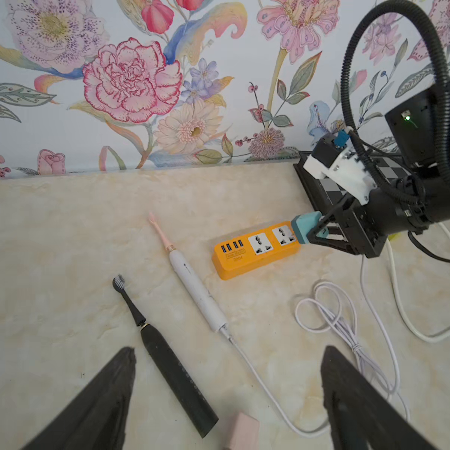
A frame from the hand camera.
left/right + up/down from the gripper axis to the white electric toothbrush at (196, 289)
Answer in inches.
left: 1.9 in, down: 6.5 in
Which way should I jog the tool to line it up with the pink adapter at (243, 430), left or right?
right
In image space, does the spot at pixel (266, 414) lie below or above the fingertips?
below
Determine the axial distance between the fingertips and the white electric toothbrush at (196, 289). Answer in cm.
around 22.5 cm
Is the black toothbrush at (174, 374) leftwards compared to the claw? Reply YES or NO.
YES
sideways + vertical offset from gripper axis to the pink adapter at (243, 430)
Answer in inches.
right: 0.6 in, down: 8.5 in
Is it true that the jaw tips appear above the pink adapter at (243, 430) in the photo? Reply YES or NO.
YES
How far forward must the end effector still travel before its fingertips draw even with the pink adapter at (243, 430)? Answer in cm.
around 8.0 cm
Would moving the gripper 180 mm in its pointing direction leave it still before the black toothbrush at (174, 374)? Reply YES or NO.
NO
